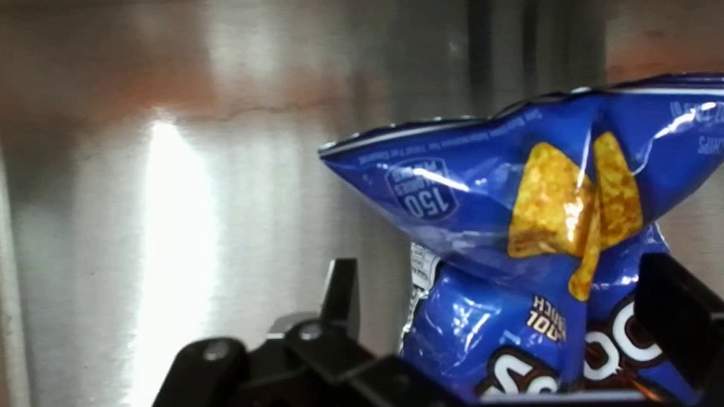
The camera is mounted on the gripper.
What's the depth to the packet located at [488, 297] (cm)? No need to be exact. Around 18 centimetres.
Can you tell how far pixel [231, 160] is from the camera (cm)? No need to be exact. Around 21 centimetres.
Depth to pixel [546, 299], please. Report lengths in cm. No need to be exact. Around 16 centimetres.
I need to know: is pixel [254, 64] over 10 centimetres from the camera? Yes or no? Yes.
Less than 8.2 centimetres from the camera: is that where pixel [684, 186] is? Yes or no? No.
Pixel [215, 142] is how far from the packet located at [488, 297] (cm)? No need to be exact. Around 12 centimetres.
